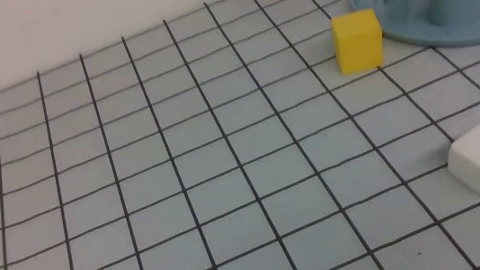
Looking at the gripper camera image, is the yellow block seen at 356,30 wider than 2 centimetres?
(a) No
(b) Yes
b
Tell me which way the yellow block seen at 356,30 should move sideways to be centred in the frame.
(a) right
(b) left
b
